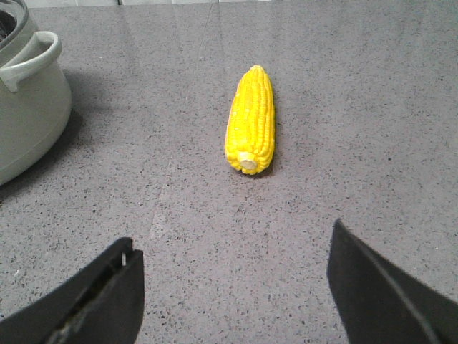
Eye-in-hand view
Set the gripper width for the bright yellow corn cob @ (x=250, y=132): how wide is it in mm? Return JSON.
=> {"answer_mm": 50}
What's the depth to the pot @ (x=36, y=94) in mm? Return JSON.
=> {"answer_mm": 354}
